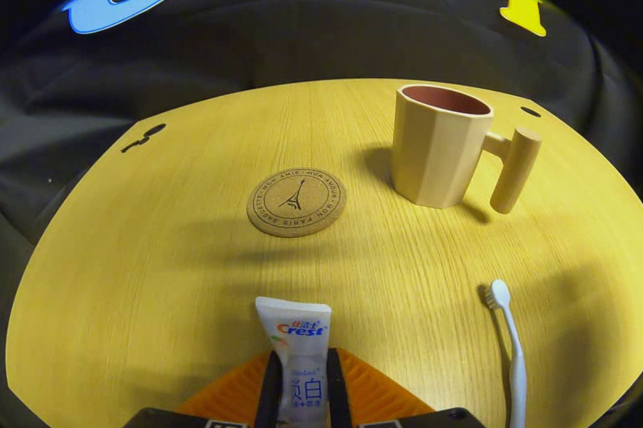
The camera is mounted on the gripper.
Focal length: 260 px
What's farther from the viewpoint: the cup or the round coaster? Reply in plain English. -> My answer is the round coaster.
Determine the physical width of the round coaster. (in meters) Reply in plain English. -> It measures about 0.091 m.
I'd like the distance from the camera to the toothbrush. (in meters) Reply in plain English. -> Maybe 0.142 m.
